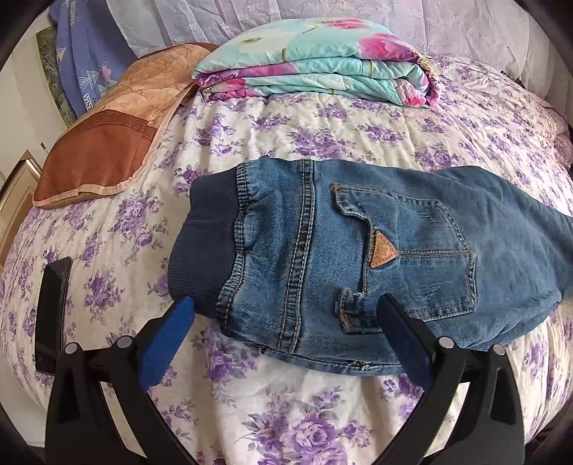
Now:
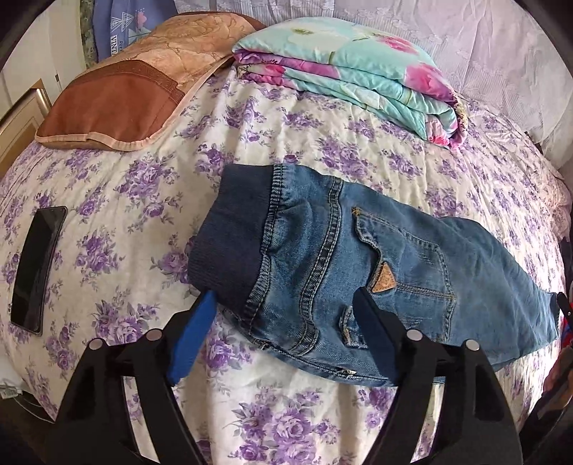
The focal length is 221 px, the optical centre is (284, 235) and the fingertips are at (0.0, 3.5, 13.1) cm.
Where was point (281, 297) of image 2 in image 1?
[257, 293]
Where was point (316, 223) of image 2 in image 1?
[286, 208]
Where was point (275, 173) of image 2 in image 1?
[239, 172]
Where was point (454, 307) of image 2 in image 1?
[476, 262]
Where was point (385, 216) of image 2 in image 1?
[369, 184]
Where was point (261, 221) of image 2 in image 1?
[232, 221]
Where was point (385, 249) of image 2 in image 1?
[375, 217]
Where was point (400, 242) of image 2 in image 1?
[392, 206]
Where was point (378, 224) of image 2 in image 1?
[362, 193]
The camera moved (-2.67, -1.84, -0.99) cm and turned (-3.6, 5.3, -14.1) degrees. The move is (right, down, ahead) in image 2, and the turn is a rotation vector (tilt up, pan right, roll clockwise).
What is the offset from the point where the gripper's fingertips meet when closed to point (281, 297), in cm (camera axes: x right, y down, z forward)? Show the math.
Same point in image 1: (257, 293)
Lens distortion: small
With the camera's turn undone = (257, 293) rotated by (3.6, -5.3, 14.1) degrees = (225, 269)
Disparity in x = 225 - 281 = -56 px
Pixels from centre = 225 - 284 = -59 px
Depth = (focal length · move right - pixels from centre · move ahead) / disparity = (221 · (-2.67) - (-59) · (-0.99)) / (-56) = (-590.07 - 58.41) / (-56) = -648.48 / (-56) = 11.6 cm
Right of the camera = (x - centre x) · depth / focal length = (281 - 284) · 11.6 / 221 = -0.2 cm
Down from the camera = (y - centre y) · depth / focal length = (297 - 235) · 11.6 / 221 = 3.3 cm
From the fingertips = (right, down, depth) - fingertips = (-0.2, 3.3, 11.6) - (0.0, 3.5, 13.1) = (-0.2, -0.2, -1.5) cm
Between the fingers? yes
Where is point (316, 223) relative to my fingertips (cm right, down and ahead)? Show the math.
Same point in image 1: (286, 208)
Lens distortion: small
With the camera's turn undone = (286, 208) rotated by (3.6, -5.3, 14.1) degrees = (274, 193)
Disparity in x = 274 - 316 = -42 px
Pixels from centre = 274 - 284 = -10 px
Depth = (focal length · move right - pixels from centre · move ahead) / disparity = (221 · (-2.67) - (-10) · (-0.99)) / (-42) = (-590.07 - 9.9) / (-42) = -599.97 / (-42) = 14.3 cm
Right of the camera = (x - centre x) · depth / focal length = (316 - 284) · 14.3 / 221 = 2.1 cm
Down from the camera = (y - centre y) · depth / focal length = (223 - 235) · 14.3 / 221 = -0.8 cm
From the fingertips = (right, down, depth) - fingertips = (2.1, -0.8, 14.3) - (0.0, 3.5, 13.1) = (2.1, -4.3, 1.2) cm
Between the fingers? no
